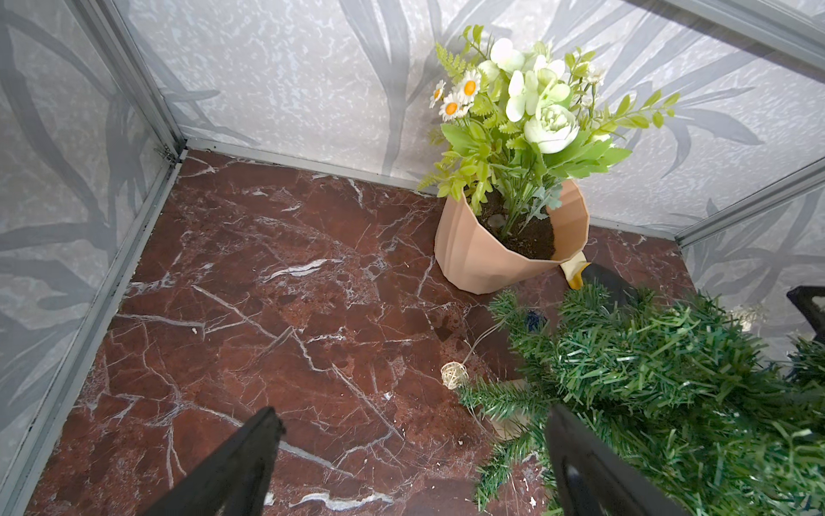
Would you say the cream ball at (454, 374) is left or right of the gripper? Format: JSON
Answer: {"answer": "right"}
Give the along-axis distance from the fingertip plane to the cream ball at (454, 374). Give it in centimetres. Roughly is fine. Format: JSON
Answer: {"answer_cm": 19}
